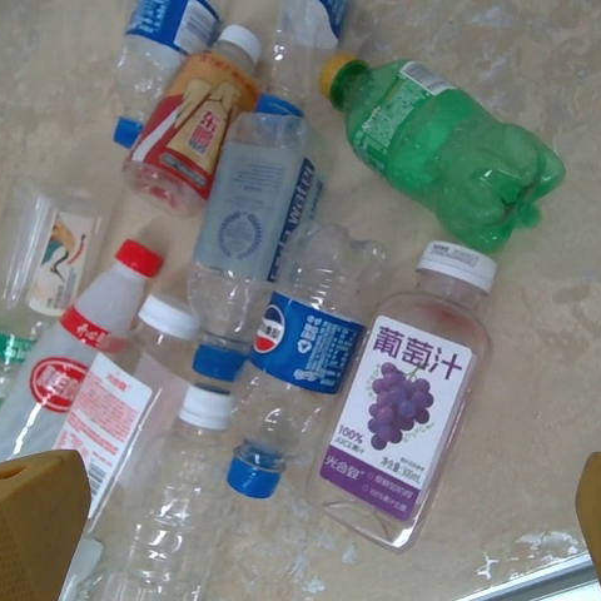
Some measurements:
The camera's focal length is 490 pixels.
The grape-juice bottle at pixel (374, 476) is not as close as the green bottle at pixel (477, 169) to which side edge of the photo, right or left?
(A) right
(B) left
A
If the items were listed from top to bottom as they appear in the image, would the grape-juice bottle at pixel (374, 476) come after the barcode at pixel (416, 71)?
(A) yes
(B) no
A
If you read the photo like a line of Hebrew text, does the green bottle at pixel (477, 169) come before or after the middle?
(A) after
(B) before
B
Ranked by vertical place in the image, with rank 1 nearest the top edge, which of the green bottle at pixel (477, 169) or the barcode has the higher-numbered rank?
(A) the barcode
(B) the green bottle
B
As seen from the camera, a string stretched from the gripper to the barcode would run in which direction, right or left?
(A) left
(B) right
B
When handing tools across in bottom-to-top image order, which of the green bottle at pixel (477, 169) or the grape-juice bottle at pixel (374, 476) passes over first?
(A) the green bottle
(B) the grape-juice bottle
B
